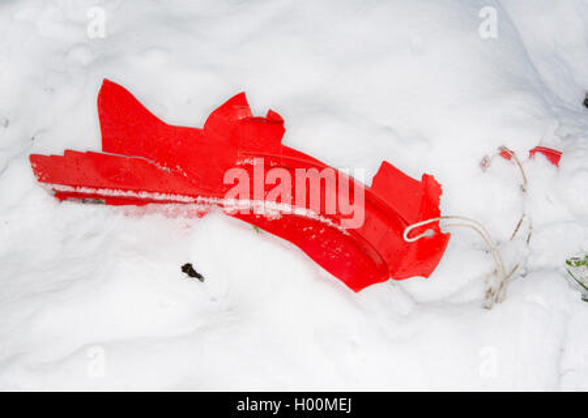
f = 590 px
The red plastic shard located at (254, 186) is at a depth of 64.8cm.
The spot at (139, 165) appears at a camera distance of 65.3cm.
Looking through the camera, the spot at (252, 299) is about 62.4cm away.
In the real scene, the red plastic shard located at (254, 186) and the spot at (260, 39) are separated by 17.0cm, point to point.
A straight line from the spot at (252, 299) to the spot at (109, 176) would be 21.3cm long.
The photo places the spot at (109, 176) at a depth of 66.1cm.
